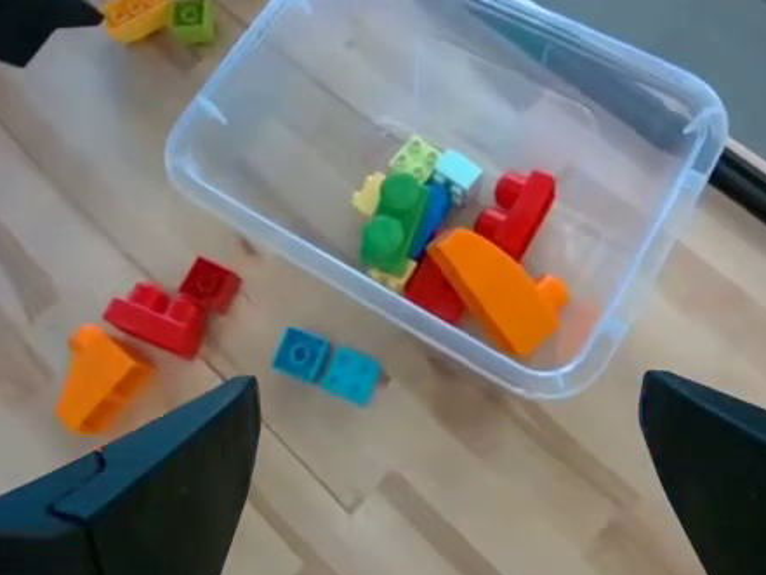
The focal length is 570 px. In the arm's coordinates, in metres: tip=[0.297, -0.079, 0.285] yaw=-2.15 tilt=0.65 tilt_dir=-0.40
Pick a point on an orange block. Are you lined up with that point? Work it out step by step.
Orange block: at (515, 304)
Where the gripper would land if lowered vertically: (484, 458)
Gap right in the picture ≈ 0.024 m
Gap up in the picture ≈ 0.095 m
Picture right, in the arm's axes = (cos(yaw), sin(yaw)) = (cos(-2.15), sin(-2.15)) = (-0.547, -0.837)
Picture up, in the arm's axes = (-sin(yaw), cos(yaw)) = (0.837, -0.547)
Move = gap right · picture right + gap up · picture up = 0.024 · (-0.547, -0.837) + 0.095 · (0.837, -0.547) = (0.066, -0.072) m
Goal = tip + move = (0.297, -0.079) + (0.066, -0.072) = (0.363, -0.151) m
Length of the move = √(0.066² + (-0.072)²) = 0.098 m
Lined up (within 0.02 m)? 0.098 ≥ 0.02, so no
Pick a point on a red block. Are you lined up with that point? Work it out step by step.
Red block: at (160, 320)
Where the gripper would land if lowered vertically: (484, 458)
Gap right in the picture ≈ -0.225 m
Gap up in the picture ≈ 0.093 m
Picture right, in the arm's axes = (cos(yaw), sin(yaw)) = (cos(-2.15), sin(-2.15)) = (-0.547, -0.837)
Picture up, in the arm's axes = (-sin(yaw), cos(yaw)) = (0.837, -0.547)
Move = gap right · picture right + gap up · picture up = -0.225 · (-0.547, -0.837) + 0.093 · (0.837, -0.547) = (0.201, 0.137) m
Goal = tip + move = (0.297, -0.079) + (0.201, 0.137) = (0.498, 0.058) m
Length of the move = √(0.201² + 0.137²) = 0.243 m
Lined up (within 0.02 m)? 0.243 ≥ 0.02, so no
